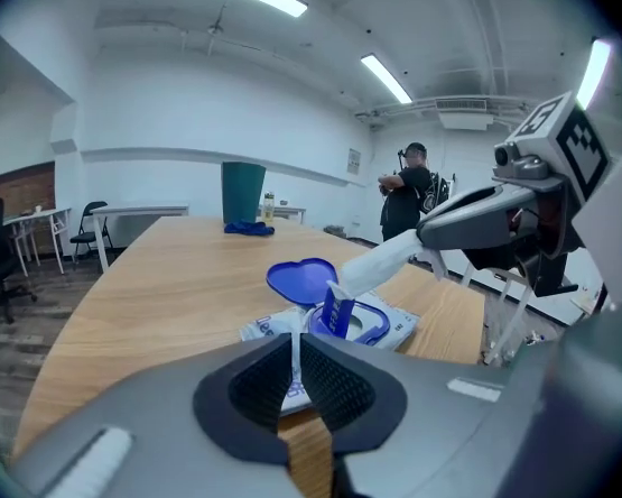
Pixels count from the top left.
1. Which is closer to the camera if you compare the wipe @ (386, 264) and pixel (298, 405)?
pixel (298, 405)
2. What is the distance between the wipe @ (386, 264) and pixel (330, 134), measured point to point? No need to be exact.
384 centimeters
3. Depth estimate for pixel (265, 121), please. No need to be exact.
230 centimeters
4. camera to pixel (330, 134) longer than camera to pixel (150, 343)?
yes
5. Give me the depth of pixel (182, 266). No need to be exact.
29 centimeters
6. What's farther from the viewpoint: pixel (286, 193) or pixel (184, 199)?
pixel (286, 193)
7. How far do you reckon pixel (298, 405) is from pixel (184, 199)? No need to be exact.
281 centimeters
